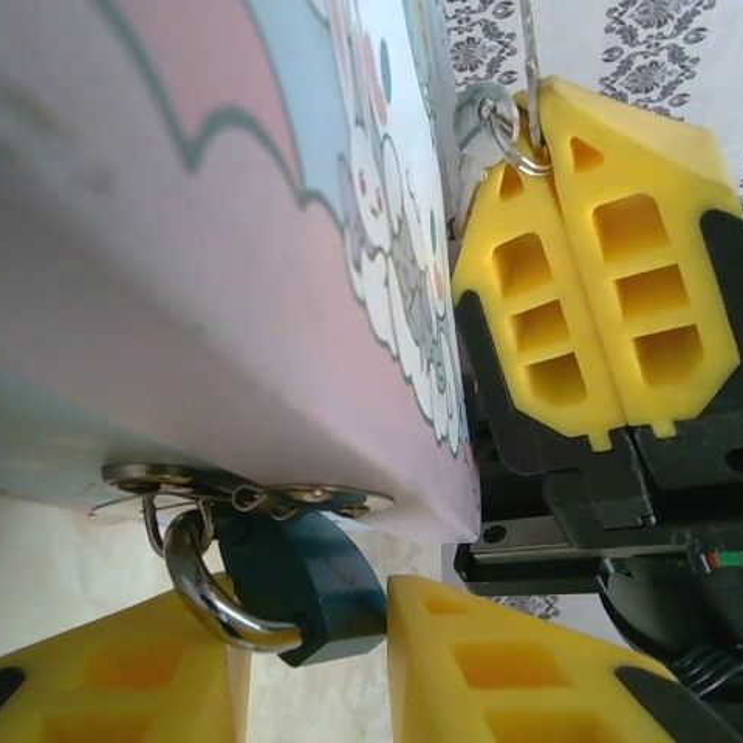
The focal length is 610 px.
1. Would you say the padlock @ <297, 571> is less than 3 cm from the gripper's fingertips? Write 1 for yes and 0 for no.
1
